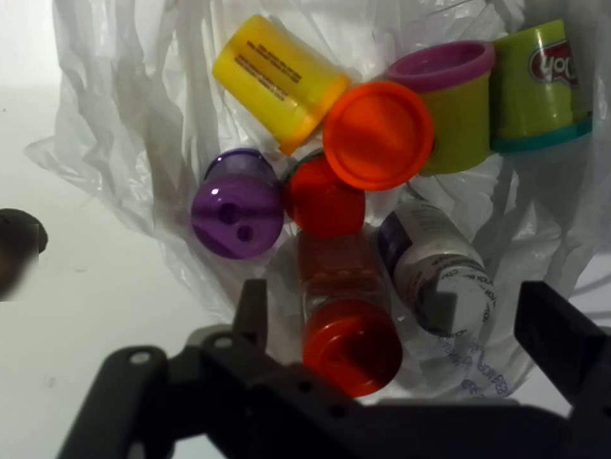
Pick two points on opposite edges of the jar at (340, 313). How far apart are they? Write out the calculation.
Real span ≈ 4.0 cm
Opposite edges: (302, 315), (389, 311)
Span in the image = √((389 - 302)² + (315 - 311)²) = 87 px
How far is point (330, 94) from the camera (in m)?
0.216
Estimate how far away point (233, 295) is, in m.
0.223
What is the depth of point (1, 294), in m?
0.303
